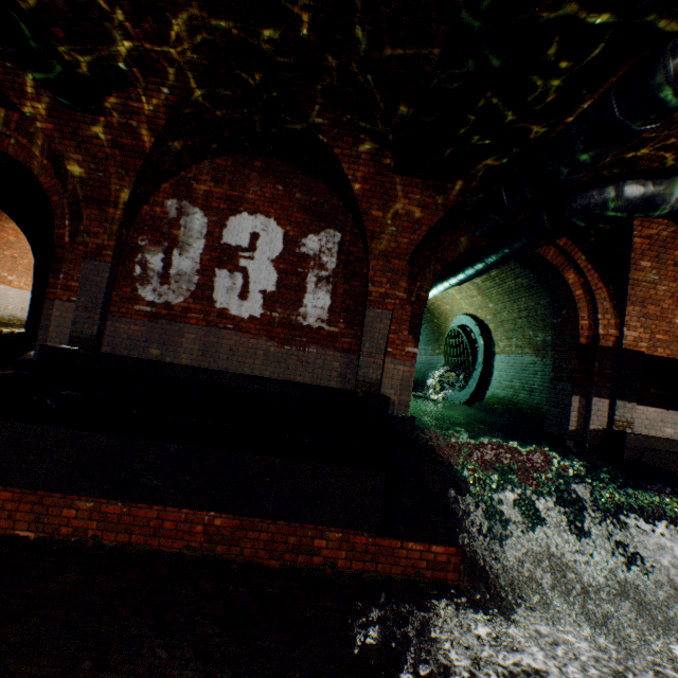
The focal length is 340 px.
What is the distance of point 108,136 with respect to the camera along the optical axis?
5.34 metres

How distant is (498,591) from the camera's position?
13.3 feet

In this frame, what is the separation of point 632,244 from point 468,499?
549cm

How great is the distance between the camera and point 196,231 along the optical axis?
6242 mm

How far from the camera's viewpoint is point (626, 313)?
21.4 feet

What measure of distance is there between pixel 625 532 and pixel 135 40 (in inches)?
344

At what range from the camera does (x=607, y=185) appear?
4.44 metres

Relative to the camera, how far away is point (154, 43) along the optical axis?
13.6 feet

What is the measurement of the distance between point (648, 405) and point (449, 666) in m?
6.14

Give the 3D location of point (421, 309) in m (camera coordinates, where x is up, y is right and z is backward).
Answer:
(0.56, 1.59, -6.55)

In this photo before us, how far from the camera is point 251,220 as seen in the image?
20.7 ft

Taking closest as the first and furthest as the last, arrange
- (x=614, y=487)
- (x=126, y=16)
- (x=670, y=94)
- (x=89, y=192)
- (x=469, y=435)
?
(x=670, y=94)
(x=126, y=16)
(x=614, y=487)
(x=89, y=192)
(x=469, y=435)

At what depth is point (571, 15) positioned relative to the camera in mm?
2980

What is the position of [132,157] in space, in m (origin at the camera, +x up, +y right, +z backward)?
(2.95, -3.35, -5.50)

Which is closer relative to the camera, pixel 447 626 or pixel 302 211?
pixel 447 626

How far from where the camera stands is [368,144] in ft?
16.8

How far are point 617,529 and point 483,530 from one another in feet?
6.88

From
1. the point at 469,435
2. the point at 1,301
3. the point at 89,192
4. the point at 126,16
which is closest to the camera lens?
the point at 126,16

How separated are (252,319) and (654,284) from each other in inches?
297

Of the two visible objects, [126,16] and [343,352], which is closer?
[126,16]

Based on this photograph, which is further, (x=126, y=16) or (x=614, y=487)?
(x=614, y=487)

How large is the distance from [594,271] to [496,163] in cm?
330

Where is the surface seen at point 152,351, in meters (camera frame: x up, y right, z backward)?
(-0.22, -3.36, -6.09)
